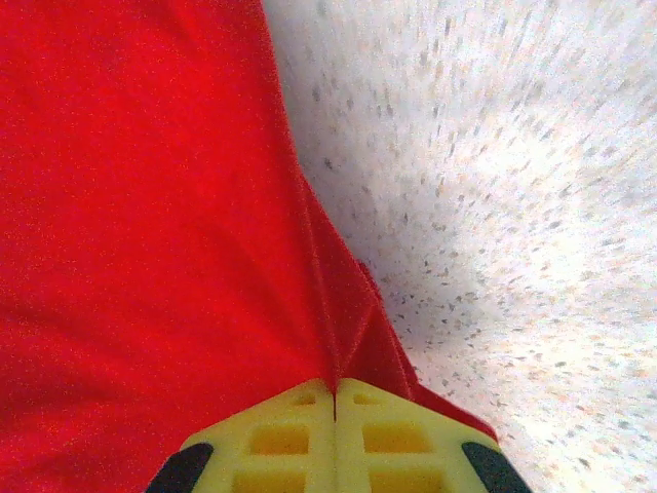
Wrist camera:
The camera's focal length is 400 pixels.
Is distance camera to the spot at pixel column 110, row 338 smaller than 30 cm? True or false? true
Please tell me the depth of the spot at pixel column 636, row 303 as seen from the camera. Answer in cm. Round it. 16
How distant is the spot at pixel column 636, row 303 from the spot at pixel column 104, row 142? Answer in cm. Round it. 26
